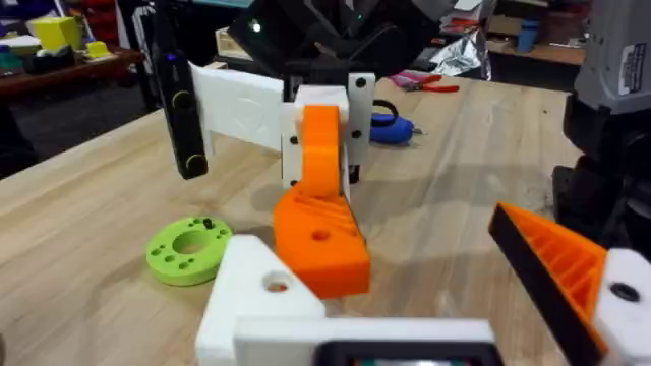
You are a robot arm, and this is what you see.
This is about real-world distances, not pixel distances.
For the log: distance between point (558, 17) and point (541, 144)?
About 1.595 metres.

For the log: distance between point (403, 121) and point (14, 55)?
About 1.482 metres.

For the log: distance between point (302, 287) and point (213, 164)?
About 0.463 metres.

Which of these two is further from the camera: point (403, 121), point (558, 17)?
Point (558, 17).

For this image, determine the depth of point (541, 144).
0.617 metres.

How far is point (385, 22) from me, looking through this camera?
0.328 metres.

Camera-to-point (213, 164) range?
Somewhere near 0.557 metres.

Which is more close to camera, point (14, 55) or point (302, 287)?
Point (302, 287) is nearer the lens.

